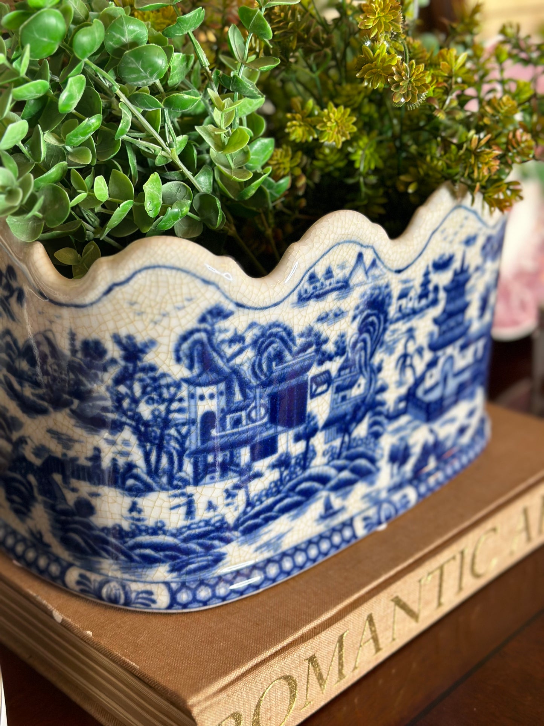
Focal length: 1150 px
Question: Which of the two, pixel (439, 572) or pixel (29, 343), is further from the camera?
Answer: pixel (439, 572)

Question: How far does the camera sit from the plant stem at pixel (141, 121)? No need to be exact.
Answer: about 0.45 metres

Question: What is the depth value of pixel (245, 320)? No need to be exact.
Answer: about 0.47 metres

